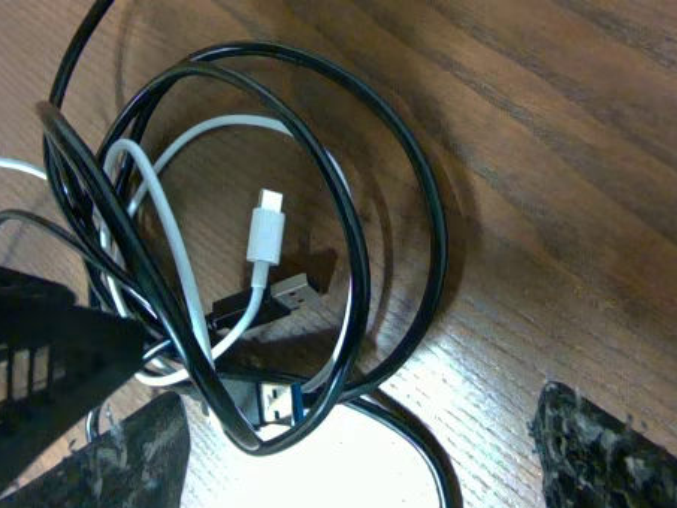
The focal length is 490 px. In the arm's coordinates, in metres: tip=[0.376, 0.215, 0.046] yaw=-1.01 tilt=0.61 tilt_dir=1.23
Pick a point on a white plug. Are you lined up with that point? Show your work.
White plug: at (263, 232)
Where the gripper would land if lowered straight down: (422, 390)
Gap right in the image: about -0.045 m
Gap up in the image: about 0.047 m
Image right, in the arm's axes = (cos(yaw), sin(yaw)) = (cos(-1.01), sin(-1.01)) = (0.532, -0.847)
Image up, in the arm's axes = (-sin(yaw), cos(yaw)) = (0.847, 0.532)
Move = gap right * image right + gap up * image up = -0.045 * (0.532, -0.847) + 0.047 * (0.847, 0.532) = (0.016, 0.063) m
Goal = tip + move = (0.376, 0.215) + (0.016, 0.063) = (0.392, 0.278) m
Distance to move = sqrt(0.016^2 + 0.063^2) = 0.065 m
Lined up (within 0.02 m)? 0.065 >= 0.02, so no
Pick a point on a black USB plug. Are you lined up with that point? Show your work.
Black USB plug: at (268, 402)
Where the gripper would land if lowered straight down: (422, 390)
Gap right in the image: about -0.046 m
Gap up in the image: about -0.005 m
Image right, in the arm's axes = (cos(yaw), sin(yaw)) = (cos(-1.01), sin(-1.01)) = (0.532, -0.847)
Image up, in the arm's axes = (-sin(yaw), cos(yaw)) = (0.847, 0.532)
Move = gap right * image right + gap up * image up = -0.046 * (0.532, -0.847) + (-0.005) * (0.847, 0.532) = (-0.029, 0.036) m
Goal = tip + move = (0.376, 0.215) + (-0.029, 0.036) = (0.347, 0.251) m
Distance to move = sqrt((-0.029)^2 + 0.036^2) = 0.046 m
Lined up (within 0.02 m)? 0.046 >= 0.02, so no
